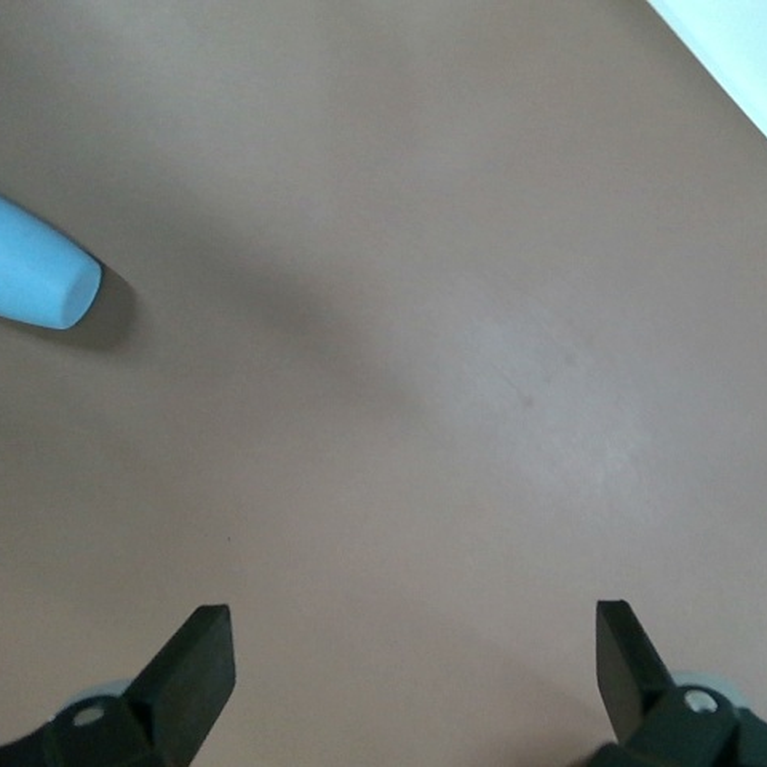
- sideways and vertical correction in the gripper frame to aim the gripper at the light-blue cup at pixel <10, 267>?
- left: 0.272 meters, up: 0.108 meters
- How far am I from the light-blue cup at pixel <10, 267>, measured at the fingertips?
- 0.381 meters
